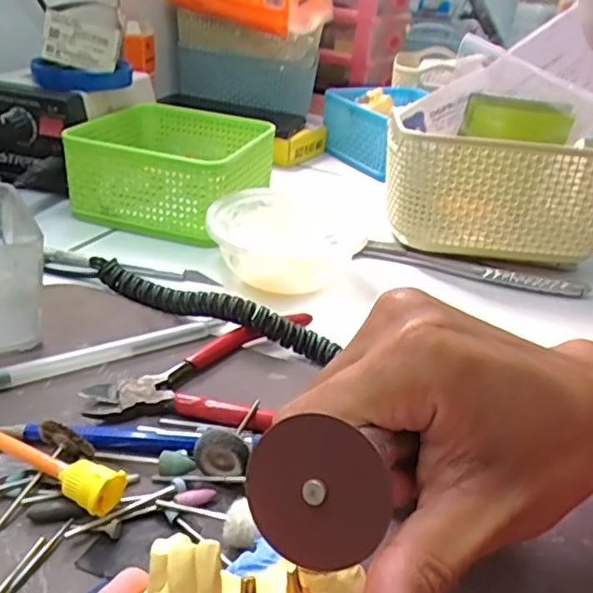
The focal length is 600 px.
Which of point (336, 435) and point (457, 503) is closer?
point (336, 435)

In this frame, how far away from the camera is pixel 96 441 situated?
0.26 metres

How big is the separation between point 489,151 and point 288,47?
380 mm

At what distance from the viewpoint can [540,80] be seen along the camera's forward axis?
39.1 centimetres

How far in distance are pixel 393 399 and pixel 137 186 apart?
31.8 cm

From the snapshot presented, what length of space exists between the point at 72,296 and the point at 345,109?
358 millimetres

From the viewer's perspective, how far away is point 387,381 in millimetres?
165

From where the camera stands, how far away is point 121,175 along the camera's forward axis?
0.43m

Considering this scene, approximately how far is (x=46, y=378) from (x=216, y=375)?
0.08m

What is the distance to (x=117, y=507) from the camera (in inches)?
9.09

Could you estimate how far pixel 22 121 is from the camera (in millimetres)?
455

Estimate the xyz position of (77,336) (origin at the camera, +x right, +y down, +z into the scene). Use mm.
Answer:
(-120, 22, 331)

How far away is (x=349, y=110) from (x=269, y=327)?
34.5 cm

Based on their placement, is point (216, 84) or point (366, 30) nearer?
point (216, 84)

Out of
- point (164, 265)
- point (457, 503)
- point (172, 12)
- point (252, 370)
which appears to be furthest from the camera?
point (172, 12)

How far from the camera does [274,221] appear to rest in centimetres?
40.4

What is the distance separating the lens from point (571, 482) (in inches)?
7.09

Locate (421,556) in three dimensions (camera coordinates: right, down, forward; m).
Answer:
(0.031, 0.064, 0.148)

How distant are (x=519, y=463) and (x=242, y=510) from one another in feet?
0.33

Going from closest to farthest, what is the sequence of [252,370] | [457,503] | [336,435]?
[336,435], [457,503], [252,370]

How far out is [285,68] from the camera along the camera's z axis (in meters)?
0.68

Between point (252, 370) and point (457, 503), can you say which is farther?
point (252, 370)

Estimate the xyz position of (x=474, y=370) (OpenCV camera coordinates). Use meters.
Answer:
(0.049, 0.020, 0.167)
